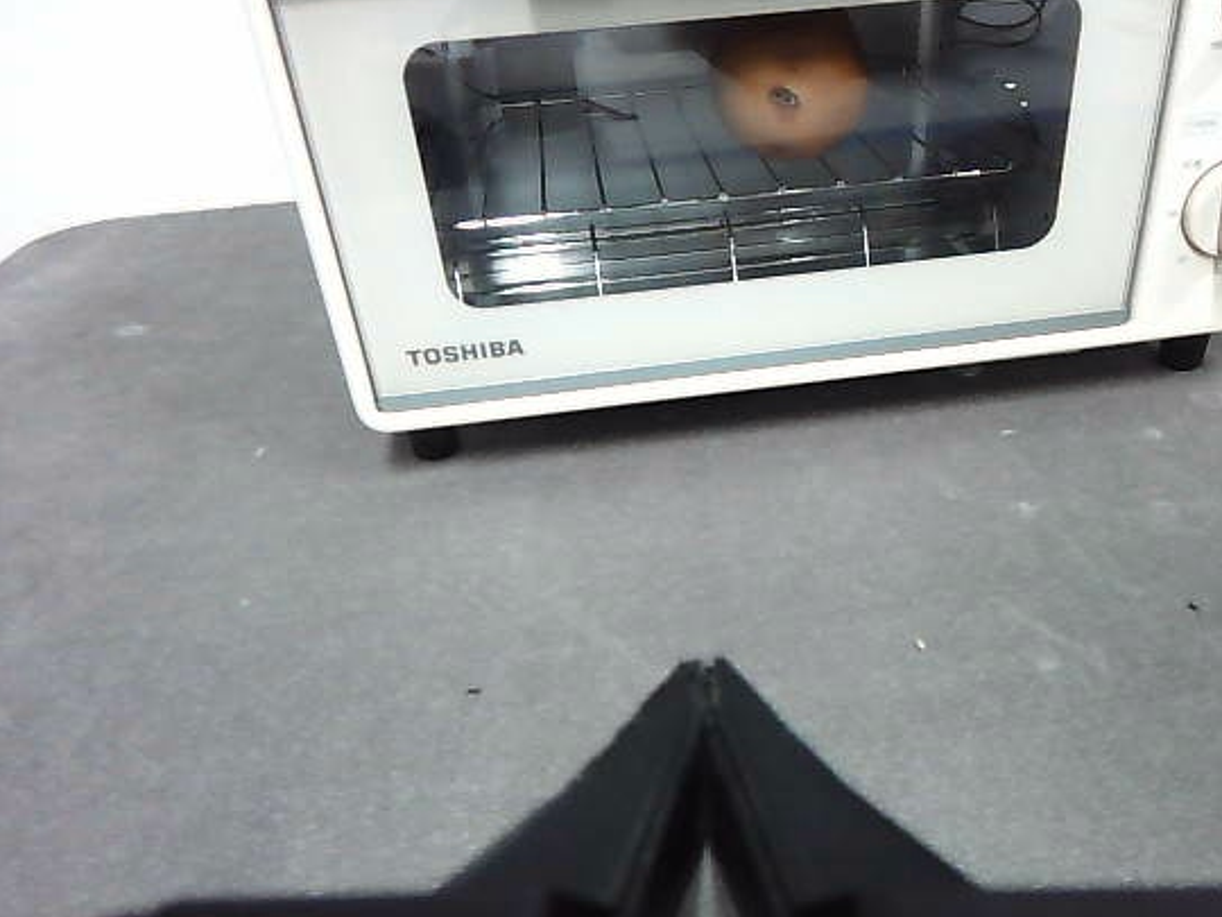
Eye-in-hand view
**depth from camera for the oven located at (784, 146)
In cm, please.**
The camera is separated from the oven located at (784, 146) by 35.0cm.

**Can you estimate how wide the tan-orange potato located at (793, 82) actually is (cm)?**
A gripper closing on the tan-orange potato located at (793, 82) needs an opening of about 5.0cm.

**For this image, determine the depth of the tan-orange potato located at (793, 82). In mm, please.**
From the viewpoint of this photo, the tan-orange potato located at (793, 82) is 339mm away.

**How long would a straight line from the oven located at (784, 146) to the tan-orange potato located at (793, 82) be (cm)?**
The 3D distance between the oven located at (784, 146) and the tan-orange potato located at (793, 82) comes to 2.1cm.

